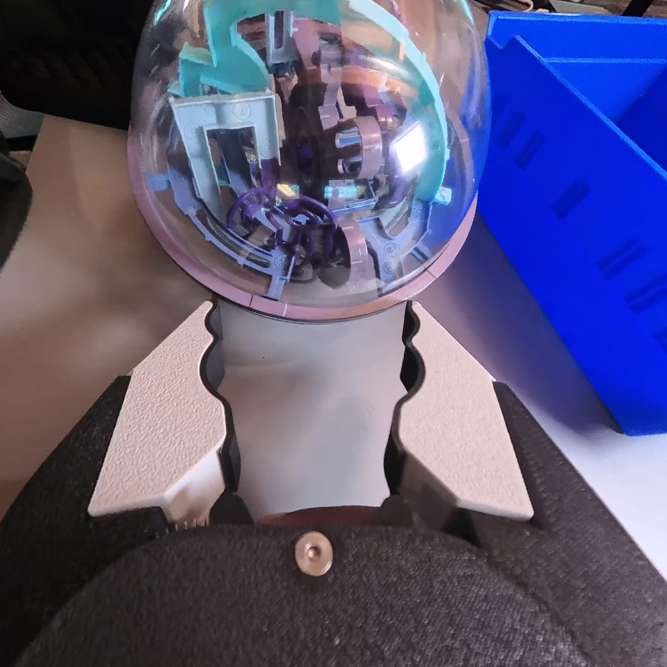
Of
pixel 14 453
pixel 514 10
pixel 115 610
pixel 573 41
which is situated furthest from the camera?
pixel 514 10

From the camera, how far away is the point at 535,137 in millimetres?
213

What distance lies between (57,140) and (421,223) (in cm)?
30.8

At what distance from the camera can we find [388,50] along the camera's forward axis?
0.324ft

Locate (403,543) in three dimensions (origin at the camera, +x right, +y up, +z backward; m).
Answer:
(0.011, -0.033, -0.052)

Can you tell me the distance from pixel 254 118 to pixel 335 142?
0.086 feet

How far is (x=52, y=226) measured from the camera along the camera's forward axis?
0.209 meters

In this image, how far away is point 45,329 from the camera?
0.177 m

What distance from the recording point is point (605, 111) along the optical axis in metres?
0.322

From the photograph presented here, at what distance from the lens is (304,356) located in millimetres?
196

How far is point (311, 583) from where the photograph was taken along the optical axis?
4.7cm

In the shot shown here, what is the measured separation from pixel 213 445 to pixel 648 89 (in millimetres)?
473

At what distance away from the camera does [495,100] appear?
236 millimetres

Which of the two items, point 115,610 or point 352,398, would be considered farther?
point 352,398

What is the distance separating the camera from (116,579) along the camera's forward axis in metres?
0.045

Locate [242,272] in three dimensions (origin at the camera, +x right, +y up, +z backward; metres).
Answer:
(-0.035, 0.024, -0.121)

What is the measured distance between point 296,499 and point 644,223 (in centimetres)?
22.0

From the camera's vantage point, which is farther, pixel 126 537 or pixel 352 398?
pixel 352 398

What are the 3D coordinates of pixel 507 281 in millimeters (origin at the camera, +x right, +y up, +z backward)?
(131, 40, -251)

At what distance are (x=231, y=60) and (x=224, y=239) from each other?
0.054 metres

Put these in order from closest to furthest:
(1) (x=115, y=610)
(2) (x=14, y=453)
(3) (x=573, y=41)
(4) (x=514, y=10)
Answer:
(1) (x=115, y=610) < (2) (x=14, y=453) < (3) (x=573, y=41) < (4) (x=514, y=10)

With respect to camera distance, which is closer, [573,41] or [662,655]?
[662,655]
